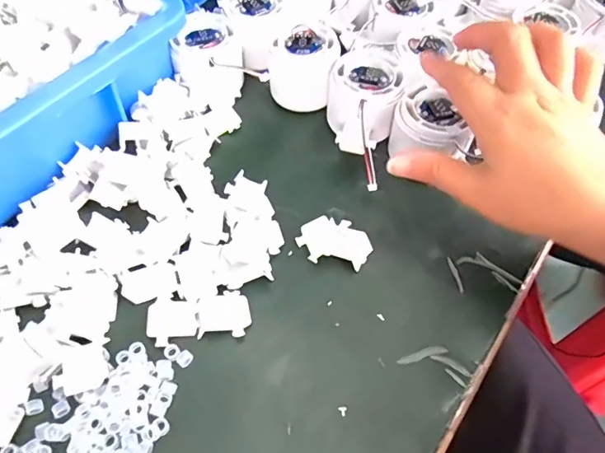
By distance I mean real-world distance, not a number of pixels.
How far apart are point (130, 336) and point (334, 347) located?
4.94 inches

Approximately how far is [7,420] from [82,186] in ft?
0.502

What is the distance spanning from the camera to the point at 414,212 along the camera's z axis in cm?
34.9

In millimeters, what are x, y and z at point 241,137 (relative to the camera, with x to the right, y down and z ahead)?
(-53, -78, 416)

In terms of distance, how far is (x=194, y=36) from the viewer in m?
0.380

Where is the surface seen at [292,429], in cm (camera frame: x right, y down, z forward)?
(-0.6, 11.3, 26.4)

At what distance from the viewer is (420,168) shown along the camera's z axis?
29.8cm

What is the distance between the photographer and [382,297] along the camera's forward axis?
1.019 ft

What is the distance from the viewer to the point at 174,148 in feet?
1.127

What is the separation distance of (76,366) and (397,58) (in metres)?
0.309

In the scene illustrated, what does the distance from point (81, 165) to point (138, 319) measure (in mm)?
121

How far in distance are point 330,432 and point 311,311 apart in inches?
2.84

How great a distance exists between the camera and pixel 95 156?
33.8cm

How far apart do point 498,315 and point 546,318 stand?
2.368 ft

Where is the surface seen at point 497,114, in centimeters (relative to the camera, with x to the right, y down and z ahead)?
(11.1, -6.3, 26.9)

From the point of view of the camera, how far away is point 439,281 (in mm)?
317

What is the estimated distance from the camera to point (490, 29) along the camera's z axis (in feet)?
0.926

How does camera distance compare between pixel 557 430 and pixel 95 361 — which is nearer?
pixel 95 361

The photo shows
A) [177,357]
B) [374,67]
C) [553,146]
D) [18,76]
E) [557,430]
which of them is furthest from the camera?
[557,430]

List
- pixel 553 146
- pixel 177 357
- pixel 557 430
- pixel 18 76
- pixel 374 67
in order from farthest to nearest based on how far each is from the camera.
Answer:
pixel 557 430
pixel 374 67
pixel 18 76
pixel 177 357
pixel 553 146

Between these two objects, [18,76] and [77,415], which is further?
[18,76]

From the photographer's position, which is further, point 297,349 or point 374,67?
point 374,67

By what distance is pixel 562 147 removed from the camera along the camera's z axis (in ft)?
0.838
